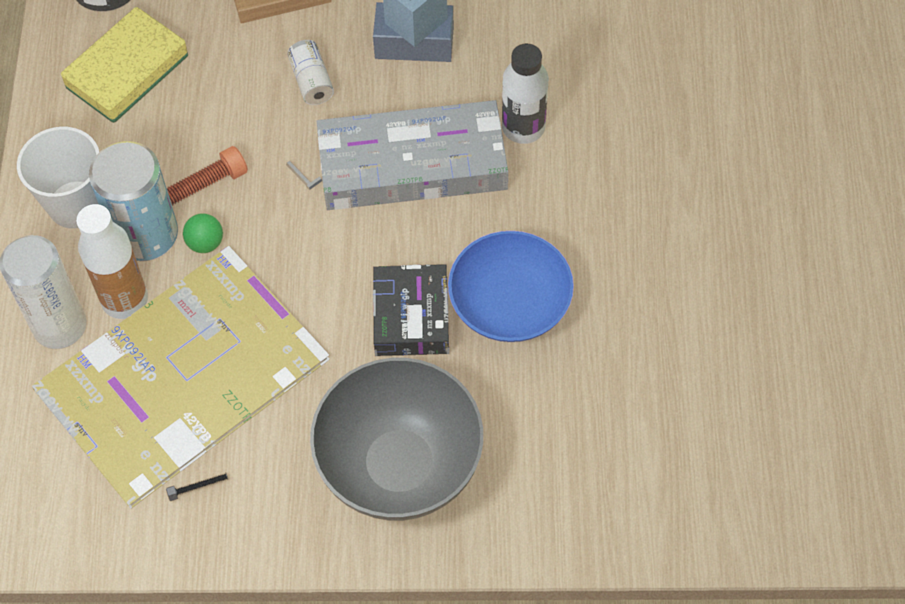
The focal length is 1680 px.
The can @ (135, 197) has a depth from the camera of 156 cm.
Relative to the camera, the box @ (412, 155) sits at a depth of 168 cm.
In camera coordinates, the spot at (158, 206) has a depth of 160 cm.
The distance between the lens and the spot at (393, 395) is 157 cm.
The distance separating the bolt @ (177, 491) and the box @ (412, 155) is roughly 41 cm.
